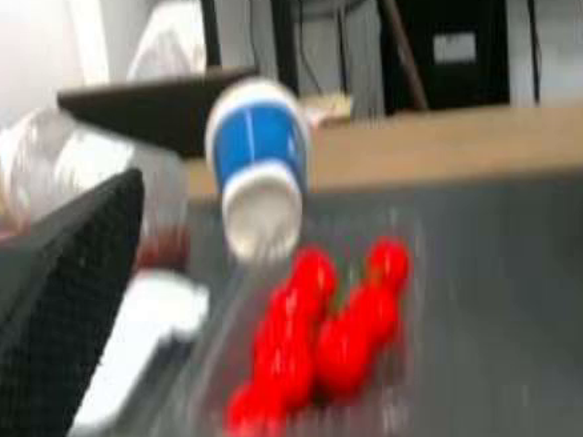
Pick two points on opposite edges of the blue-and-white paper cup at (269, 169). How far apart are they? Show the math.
Physical span ≈ 7.6 cm
Edge pixels: (212, 169), (306, 169)
Span in pixels = 306 - 212 = 94 px
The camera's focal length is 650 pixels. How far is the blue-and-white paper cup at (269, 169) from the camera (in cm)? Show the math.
Distance = focal length × physical span / span in pixels = 650 × 7.6 / 94 = 52.6 cm
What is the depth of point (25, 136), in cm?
54.7
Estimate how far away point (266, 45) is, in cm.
146.6
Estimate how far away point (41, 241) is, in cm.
9.3
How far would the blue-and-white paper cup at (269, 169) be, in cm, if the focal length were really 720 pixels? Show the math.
Distance = focal length × physical span / span in pixels = 720 × 7.6 / 94 = 58.2 cm
